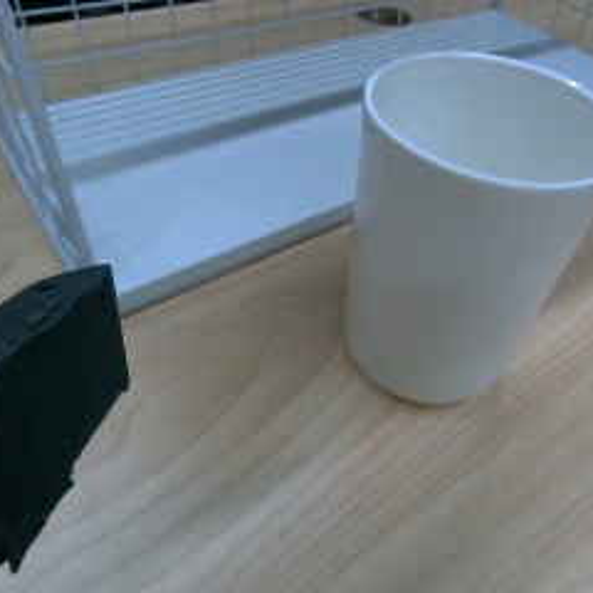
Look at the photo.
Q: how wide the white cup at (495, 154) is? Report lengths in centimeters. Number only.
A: 6.5
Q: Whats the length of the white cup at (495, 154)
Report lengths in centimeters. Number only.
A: 11.5
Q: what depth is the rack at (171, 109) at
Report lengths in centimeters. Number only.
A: 29.2
